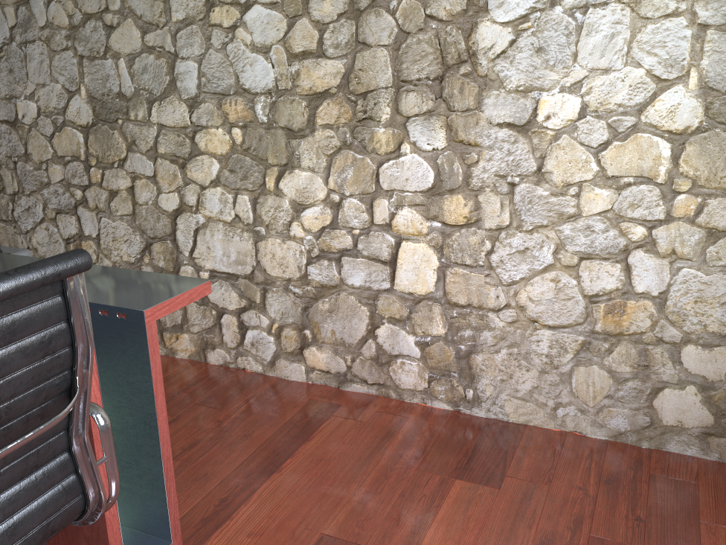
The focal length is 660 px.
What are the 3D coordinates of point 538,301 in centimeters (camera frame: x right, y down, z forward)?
(62, 10, 235)

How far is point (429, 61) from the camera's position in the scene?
2265 mm

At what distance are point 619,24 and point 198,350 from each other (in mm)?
2234

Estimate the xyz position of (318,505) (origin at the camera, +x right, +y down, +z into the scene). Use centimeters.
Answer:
(-14, 72, 209)

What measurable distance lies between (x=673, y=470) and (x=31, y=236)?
10.2 feet

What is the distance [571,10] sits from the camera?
6.64 feet

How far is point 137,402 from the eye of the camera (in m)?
1.78

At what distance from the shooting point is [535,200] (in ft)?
7.36

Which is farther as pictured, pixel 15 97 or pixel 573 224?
pixel 15 97

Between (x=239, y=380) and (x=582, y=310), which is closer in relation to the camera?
(x=582, y=310)

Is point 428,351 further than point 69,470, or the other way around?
point 428,351

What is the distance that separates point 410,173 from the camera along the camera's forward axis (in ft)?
7.91

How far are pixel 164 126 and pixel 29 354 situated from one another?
1.93 metres

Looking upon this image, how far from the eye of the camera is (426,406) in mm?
2658

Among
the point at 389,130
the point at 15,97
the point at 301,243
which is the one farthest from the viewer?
the point at 15,97

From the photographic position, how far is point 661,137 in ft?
6.64

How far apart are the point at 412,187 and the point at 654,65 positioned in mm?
899

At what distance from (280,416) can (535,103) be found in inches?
59.5

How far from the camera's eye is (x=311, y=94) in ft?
8.21

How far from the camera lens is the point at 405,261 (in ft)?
8.26

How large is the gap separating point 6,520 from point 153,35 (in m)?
2.11

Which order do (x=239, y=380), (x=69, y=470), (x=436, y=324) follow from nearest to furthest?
(x=69, y=470) < (x=436, y=324) < (x=239, y=380)

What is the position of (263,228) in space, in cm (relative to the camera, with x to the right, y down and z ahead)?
(-42, -18, 276)
